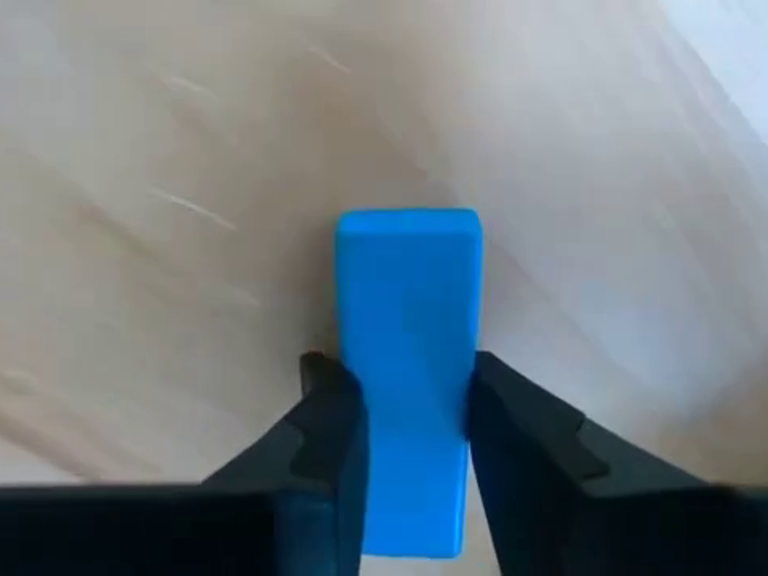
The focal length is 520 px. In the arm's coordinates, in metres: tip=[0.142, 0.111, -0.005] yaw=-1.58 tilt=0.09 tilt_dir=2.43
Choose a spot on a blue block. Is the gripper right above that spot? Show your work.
Blue block: pixel (407, 303)
Spot straight below the gripper: (425, 373)
Error right in the image ≈ -0.005 m
Error up in the image ≈ 0.023 m
Image right, in the arm's axes = (cos(yaw), sin(yaw)) = (cos(-1.58), sin(-1.58)) = (-0.009, -1.000)
Image up, in the arm's axes = (-sin(yaw), cos(yaw)) = (1.000, -0.009)
Move = error right × image right + error up × image up = -0.005 × (-0.009, -1.000) + 0.023 × (1.000, -0.009) = (0.023, 0.005) m
New position = tip + move = (0.142, 0.111) + (0.023, 0.005) = (0.165, 0.116) m
Length of the move = √(0.023² + 0.005²) = 0.024 m
Lined up (within 0.02 m)? 0.024 ≥ 0.02, so no
